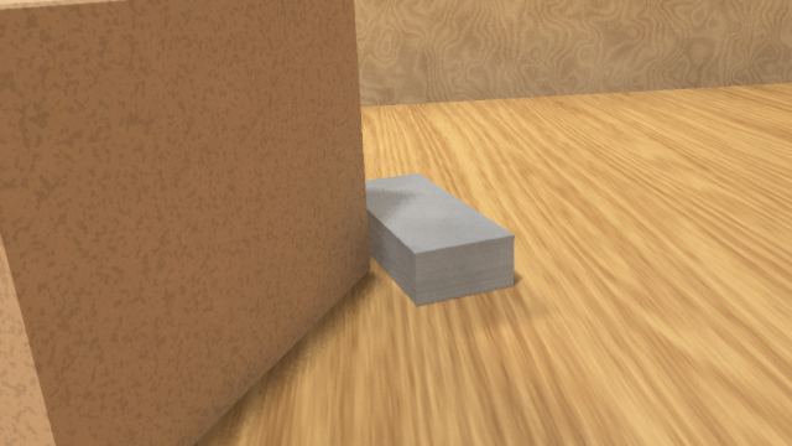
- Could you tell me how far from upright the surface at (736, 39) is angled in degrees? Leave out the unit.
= 0
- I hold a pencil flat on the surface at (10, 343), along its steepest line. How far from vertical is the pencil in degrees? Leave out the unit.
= 0
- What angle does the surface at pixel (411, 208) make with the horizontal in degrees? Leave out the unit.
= 0
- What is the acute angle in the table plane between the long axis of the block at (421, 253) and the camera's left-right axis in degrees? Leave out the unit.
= 70
